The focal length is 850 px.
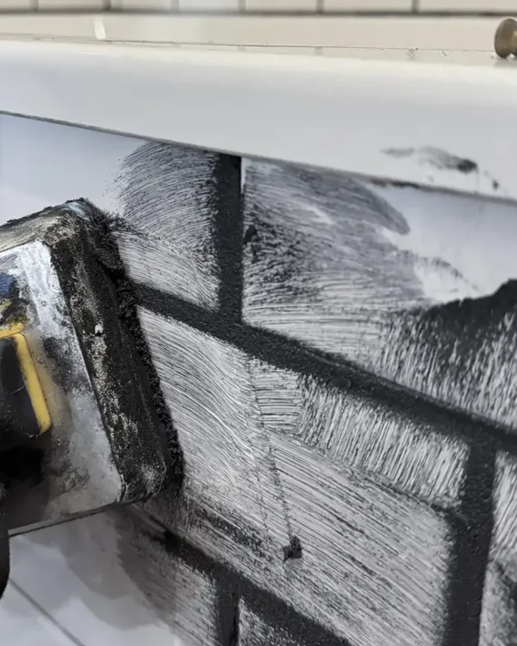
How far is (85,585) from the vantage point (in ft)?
1.72

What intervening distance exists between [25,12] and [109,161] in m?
0.80

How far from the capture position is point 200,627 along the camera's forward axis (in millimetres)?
442

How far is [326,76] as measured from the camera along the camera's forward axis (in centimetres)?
29

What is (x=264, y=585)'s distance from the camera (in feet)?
1.32

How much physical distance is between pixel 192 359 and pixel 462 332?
0.15 m

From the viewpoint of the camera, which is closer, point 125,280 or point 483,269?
point 483,269

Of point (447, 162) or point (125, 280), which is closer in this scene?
point (447, 162)

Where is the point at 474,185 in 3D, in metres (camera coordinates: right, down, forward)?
(0.07, -0.04, 0.26)

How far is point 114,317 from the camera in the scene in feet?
1.42

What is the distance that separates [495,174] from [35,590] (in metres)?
0.45

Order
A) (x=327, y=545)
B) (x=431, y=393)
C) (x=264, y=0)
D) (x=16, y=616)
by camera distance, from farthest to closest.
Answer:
(x=264, y=0)
(x=16, y=616)
(x=327, y=545)
(x=431, y=393)

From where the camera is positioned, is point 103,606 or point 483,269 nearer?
point 483,269

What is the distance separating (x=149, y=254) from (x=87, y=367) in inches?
2.5

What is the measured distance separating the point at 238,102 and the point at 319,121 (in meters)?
0.04

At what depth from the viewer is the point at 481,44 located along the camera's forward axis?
2.74 ft

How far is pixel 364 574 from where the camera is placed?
13.9 inches

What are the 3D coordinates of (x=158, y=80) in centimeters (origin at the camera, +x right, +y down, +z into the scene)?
(-4, -10, 35)

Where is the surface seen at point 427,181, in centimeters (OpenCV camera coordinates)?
(5, -5, 27)

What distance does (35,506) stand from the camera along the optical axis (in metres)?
0.43

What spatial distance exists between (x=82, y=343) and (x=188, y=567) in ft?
0.43

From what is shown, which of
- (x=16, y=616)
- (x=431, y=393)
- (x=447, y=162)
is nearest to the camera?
(x=447, y=162)

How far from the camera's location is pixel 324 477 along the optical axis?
0.36 meters
